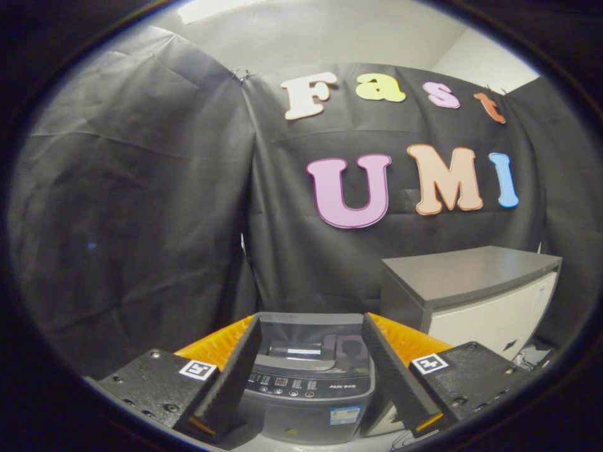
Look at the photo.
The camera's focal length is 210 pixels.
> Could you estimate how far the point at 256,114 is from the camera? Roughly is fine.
Approx. 806 millimetres
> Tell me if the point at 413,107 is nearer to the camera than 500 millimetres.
No
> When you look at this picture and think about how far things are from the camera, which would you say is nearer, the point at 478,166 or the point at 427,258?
The point at 427,258
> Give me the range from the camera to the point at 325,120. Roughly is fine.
Approx. 739 millimetres
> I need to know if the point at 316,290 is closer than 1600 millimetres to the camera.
Yes
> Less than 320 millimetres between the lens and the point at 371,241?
No
